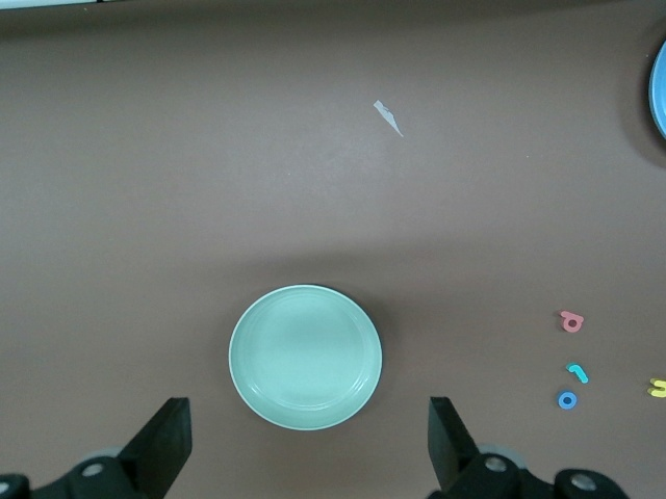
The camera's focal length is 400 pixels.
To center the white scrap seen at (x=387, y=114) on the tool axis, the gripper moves 7.4 centimetres to the right and 20.7 centimetres up.
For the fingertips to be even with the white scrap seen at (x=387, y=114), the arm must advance 36.1 centimetres.
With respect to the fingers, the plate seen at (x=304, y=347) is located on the left.
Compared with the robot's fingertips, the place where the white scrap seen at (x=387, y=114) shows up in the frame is higher.
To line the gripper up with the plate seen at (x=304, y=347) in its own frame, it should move 3.3 centimetres to the left and 9.6 centimetres down.
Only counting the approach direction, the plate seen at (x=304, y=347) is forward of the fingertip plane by 37.0 centimetres.
